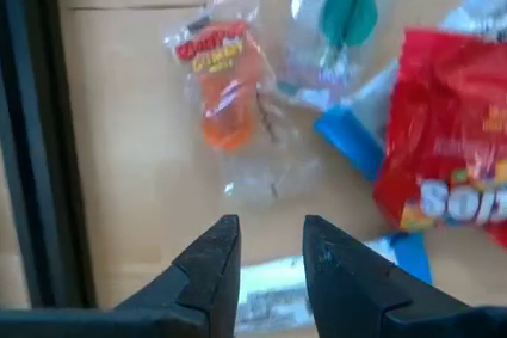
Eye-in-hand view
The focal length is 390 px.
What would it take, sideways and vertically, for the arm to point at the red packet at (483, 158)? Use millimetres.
Shift 69 mm right and 16 mm up.
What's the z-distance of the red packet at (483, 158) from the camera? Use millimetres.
Maybe 124 mm.
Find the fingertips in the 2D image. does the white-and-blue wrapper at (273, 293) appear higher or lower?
In the 2D image, the white-and-blue wrapper at (273, 293) appears lower than the fingertips.
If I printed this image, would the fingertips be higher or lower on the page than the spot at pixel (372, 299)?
In the image, the fingertips appear higher than the spot at pixel (372, 299).
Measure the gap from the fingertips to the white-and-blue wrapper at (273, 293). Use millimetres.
It measures 53 mm.
